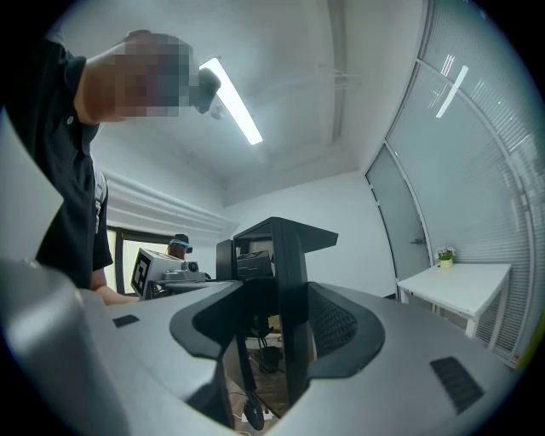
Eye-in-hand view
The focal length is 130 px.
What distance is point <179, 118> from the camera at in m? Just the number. 1.48
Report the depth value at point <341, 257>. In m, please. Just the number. 2.04
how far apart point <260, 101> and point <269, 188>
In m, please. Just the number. 1.70
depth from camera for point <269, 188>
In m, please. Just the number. 2.83
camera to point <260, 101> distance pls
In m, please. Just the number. 1.64
